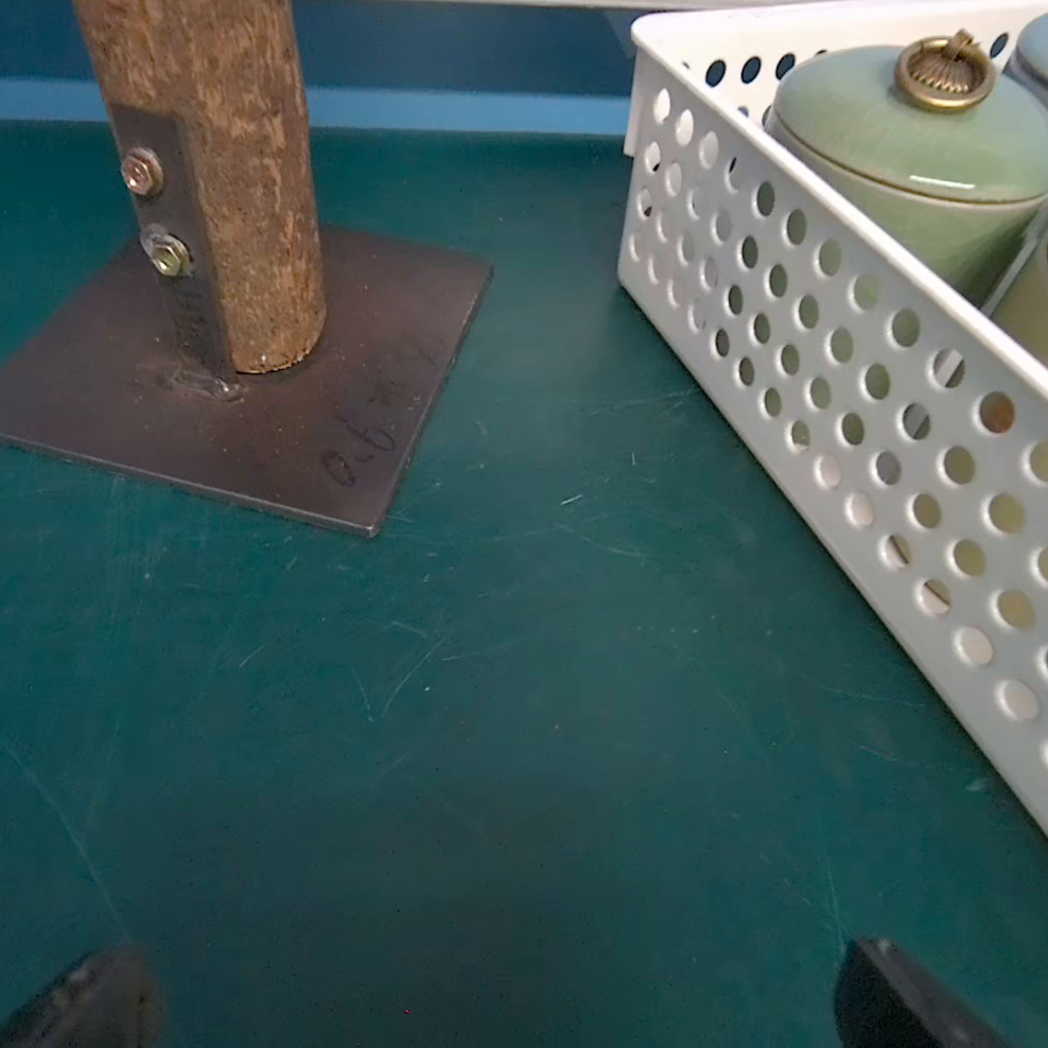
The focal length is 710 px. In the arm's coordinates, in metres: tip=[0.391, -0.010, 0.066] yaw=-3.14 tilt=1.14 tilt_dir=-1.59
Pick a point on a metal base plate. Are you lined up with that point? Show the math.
Metal base plate: at (303, 451)
Where the gripper would land, going straight down: (484, 1019)
Offset right in the picture ≈ -0.058 m
Offset up in the picture ≈ 0.140 m
Picture right, in the arm's axes = (cos(yaw), sin(yaw)) = (cos(-3.14), sin(-3.14)) = (-1.000, -0.002)
Picture up, in the arm's axes = (-sin(yaw), cos(yaw)) = (0.002, -1.000)
Move = offset right × picture right + offset up × picture up = -0.058 × (-1.000, -0.002) + 0.140 × (0.002, -1.000) = (0.058, -0.140) m
Target = tip + move = (0.391, -0.010) + (0.058, -0.140) = (0.449, -0.150) m
Distance to move = √(0.058² + (-0.140)²) = 0.152 m
Lined up (within 0.02 m)? 0.152 ≥ 0.02, so no
